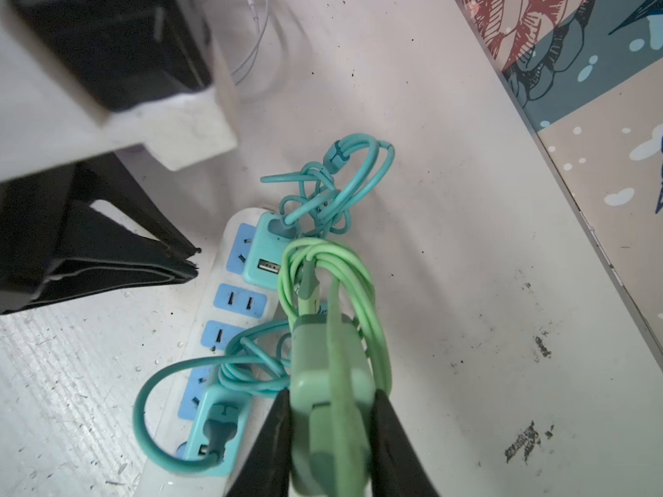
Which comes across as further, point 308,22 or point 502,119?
point 502,119

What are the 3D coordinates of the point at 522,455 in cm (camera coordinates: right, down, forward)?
(18.9, 19.1, 27.8)

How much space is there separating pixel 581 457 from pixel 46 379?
19.10 inches

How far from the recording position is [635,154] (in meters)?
0.31

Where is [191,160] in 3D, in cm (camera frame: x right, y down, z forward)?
(-4.5, -2.6, 8.9)

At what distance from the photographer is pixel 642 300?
14.68 inches

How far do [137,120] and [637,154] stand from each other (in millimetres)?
462

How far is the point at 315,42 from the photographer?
0.883ft

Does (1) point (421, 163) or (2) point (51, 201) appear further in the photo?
(1) point (421, 163)

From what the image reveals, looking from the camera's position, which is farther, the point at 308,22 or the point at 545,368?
the point at 545,368

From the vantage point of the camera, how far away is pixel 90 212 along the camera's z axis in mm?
109

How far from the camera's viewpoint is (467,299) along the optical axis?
28.3 centimetres

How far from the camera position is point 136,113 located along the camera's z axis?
0.07 m

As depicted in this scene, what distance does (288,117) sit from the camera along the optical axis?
0.25 meters

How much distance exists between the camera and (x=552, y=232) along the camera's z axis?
328 millimetres

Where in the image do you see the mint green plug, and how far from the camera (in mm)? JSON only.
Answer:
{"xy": [324, 387], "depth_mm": 82}

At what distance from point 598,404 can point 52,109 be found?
483 millimetres

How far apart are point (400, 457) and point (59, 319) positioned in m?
0.23
